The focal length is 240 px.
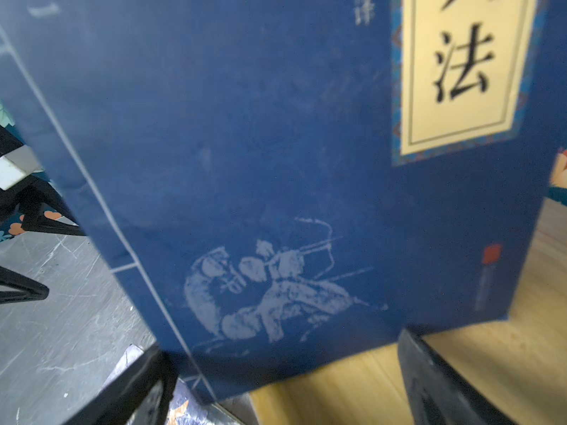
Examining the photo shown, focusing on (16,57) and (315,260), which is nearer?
(16,57)

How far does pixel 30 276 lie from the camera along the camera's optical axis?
1.410 ft

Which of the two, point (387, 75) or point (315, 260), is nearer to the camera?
point (387, 75)

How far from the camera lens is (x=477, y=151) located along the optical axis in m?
0.07

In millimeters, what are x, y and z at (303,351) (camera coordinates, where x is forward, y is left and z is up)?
(95, -8, -51)

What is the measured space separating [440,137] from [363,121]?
0.02m

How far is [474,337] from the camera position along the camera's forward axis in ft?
0.34

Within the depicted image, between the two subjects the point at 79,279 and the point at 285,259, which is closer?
the point at 285,259

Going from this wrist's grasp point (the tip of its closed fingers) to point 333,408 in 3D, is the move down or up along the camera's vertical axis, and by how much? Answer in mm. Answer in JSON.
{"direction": "down", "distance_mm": 23}

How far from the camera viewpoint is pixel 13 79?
48 mm

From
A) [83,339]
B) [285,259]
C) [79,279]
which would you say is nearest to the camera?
[285,259]

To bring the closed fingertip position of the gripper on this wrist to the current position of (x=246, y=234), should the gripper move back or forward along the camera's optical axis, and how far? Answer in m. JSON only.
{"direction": "back", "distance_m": 0.026}

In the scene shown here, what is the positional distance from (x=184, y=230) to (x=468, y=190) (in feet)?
0.28

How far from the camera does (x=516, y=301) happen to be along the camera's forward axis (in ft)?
0.36

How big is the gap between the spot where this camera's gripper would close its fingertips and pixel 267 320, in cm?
1.7

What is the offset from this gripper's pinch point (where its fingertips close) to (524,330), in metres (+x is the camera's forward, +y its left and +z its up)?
(0.006, -0.102, 0.000)

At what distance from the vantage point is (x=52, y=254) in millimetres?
458

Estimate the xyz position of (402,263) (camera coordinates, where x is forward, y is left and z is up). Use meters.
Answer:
(0.081, -0.040, -0.016)

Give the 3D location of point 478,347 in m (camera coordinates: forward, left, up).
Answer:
(0.100, -0.081, -0.053)

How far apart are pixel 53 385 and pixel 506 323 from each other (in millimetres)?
465

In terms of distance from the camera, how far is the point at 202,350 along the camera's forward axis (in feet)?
0.29

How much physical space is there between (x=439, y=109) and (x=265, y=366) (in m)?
0.10

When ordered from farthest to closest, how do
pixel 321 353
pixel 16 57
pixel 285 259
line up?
1. pixel 321 353
2. pixel 285 259
3. pixel 16 57

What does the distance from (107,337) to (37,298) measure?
0.12 metres

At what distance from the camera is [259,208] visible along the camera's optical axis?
0.07 meters

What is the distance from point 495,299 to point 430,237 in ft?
0.15

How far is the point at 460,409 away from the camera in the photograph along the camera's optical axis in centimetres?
6.2
